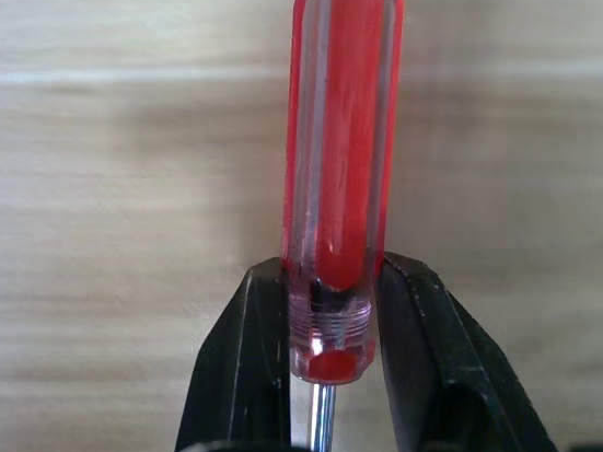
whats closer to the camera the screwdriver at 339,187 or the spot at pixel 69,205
It's the screwdriver at 339,187.
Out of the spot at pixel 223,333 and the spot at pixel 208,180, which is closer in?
The closer one is the spot at pixel 223,333.
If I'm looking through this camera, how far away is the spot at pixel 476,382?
It's 6.3 cm away.
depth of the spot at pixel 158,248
It's roughly 11.6 cm from the lens.
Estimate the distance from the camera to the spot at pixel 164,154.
About 11.3 cm from the camera.
